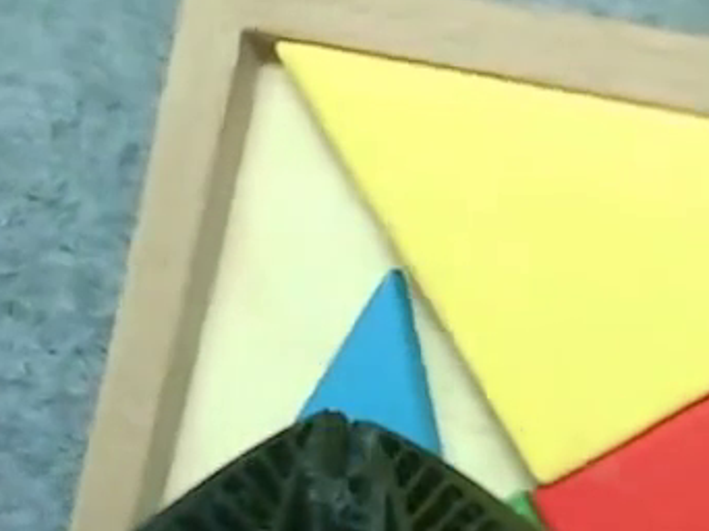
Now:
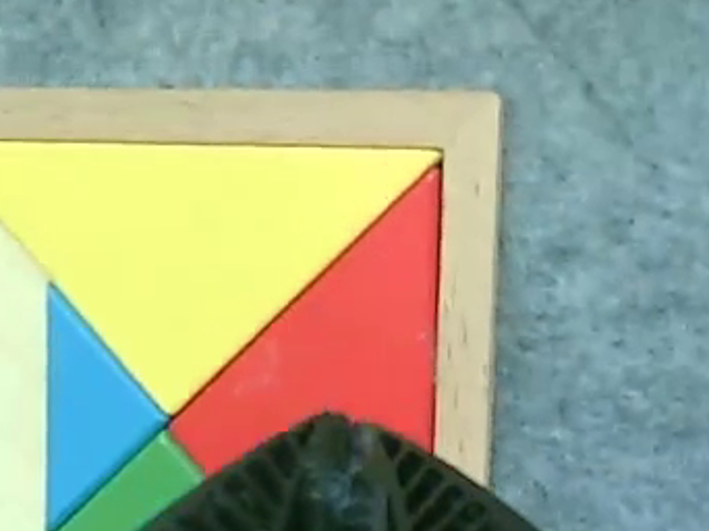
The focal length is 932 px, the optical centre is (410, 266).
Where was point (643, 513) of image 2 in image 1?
out of view
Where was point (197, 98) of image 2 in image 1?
[674, 43]
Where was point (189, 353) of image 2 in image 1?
[584, 401]
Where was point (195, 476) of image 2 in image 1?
out of view
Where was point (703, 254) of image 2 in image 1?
out of view
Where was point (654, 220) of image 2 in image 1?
out of view
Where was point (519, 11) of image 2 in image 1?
out of view
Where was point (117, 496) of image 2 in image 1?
out of view
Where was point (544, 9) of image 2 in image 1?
out of view
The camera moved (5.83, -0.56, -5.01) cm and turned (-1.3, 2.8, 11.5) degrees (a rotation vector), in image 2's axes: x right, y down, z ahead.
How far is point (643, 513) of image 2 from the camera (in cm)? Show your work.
Match in image 1: out of view, so can't triangulate
Depth ≈ 16.3 cm
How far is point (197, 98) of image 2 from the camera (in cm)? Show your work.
Match in image 1: (674, 43)
Lens distortion: small
Corrected for the turn = (674, 43) rotated by (1.3, -2.8, -11.5) degrees = (576, -20)
Disparity in x = 576 − 197 = 379 px
Pixels from centre = 576 − 410 = 166 px
Depth = (focal length × move right − pixels from centre × move ahead) ÷ disparity = (932 × 5.83 − 166 × (-5.01)) ÷ 379 = (5433.56 − (-831.66)) ÷ 379 = 6265.22 ÷ 379 = 16.5 cm
